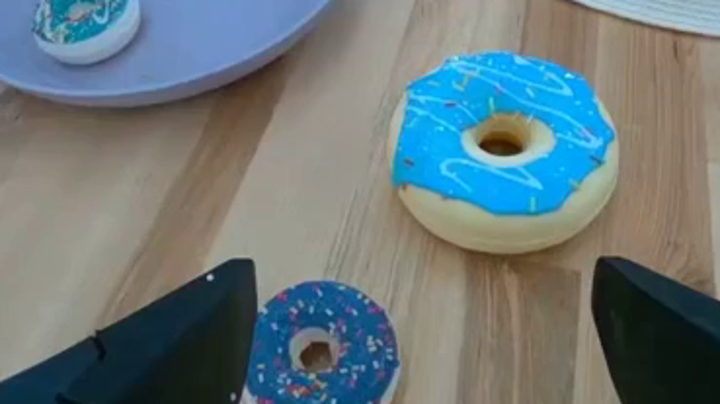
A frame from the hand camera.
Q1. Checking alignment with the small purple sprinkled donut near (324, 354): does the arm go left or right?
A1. Left

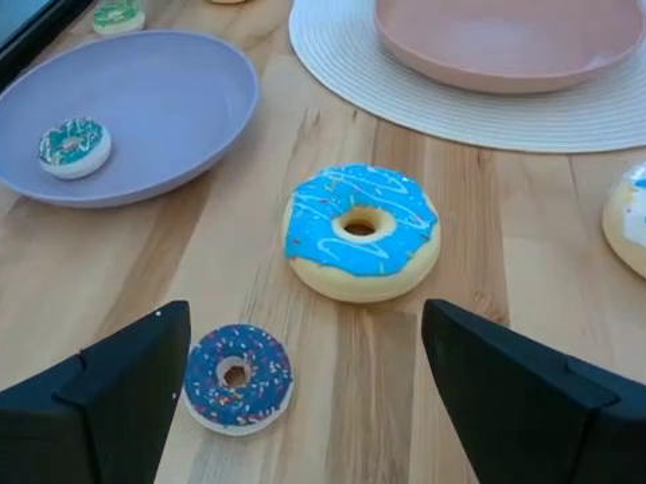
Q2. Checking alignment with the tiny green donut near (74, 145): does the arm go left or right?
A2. Left

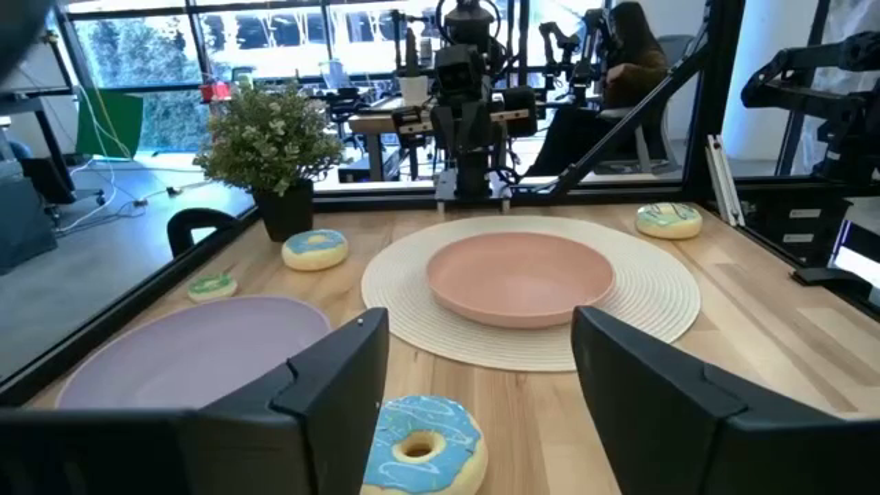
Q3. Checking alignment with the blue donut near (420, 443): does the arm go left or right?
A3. Left

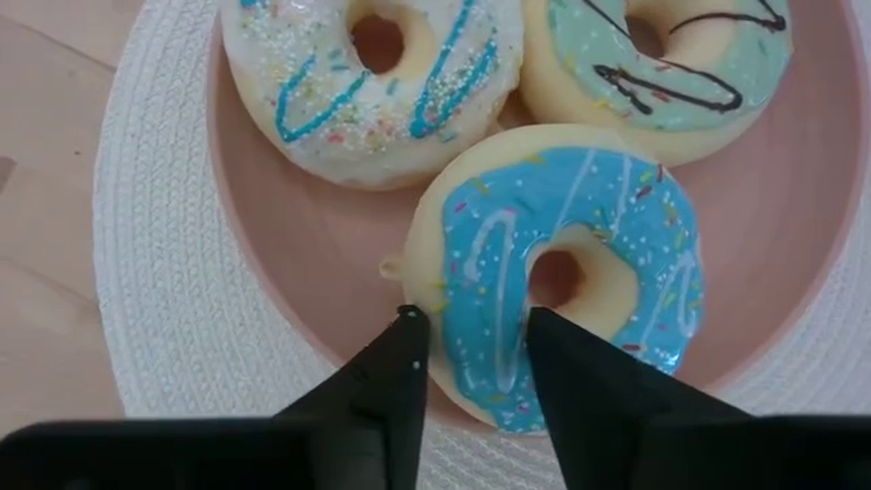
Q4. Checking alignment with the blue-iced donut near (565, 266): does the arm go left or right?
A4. Right

